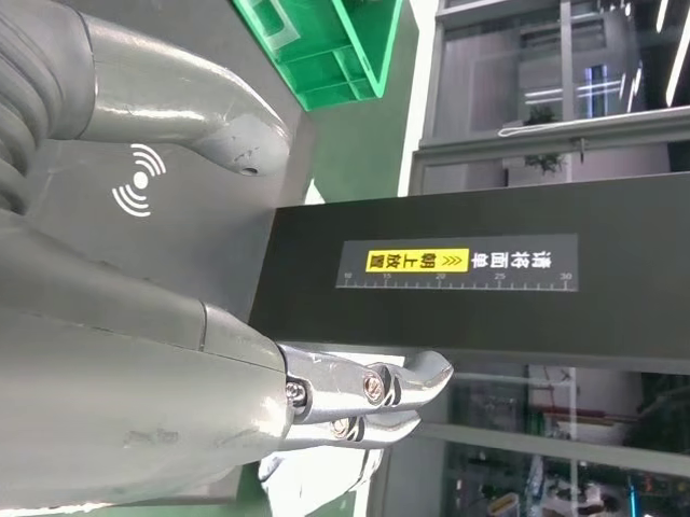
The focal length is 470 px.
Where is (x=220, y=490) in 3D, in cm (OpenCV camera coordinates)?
(-10.2, 19.1, 37.5)

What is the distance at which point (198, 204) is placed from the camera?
1.172ft

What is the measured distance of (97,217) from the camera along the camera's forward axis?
0.280m

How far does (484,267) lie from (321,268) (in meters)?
0.136

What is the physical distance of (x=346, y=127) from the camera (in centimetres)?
61.5

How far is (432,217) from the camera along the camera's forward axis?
37.5 cm

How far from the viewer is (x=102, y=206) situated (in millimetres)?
283

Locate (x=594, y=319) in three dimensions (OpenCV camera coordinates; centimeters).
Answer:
(15.9, 3.9, 29.7)

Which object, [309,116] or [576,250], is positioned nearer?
[576,250]

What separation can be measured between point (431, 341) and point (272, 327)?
0.139m

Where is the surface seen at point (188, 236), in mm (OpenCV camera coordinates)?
(-117, -16, 345)

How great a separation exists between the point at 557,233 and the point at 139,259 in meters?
0.288

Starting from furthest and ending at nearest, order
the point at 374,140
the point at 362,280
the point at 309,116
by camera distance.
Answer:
the point at 374,140, the point at 309,116, the point at 362,280

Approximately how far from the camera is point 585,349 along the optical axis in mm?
291

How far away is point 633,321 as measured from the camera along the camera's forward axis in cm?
28.7

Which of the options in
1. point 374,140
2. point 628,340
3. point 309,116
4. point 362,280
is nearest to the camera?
point 628,340

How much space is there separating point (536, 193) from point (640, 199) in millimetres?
67

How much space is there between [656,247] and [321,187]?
1.112 ft

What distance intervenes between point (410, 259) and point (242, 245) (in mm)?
145

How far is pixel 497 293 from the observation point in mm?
329

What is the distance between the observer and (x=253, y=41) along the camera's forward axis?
0.437m

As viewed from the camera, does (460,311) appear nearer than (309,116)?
Yes

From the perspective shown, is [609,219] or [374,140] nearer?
[609,219]
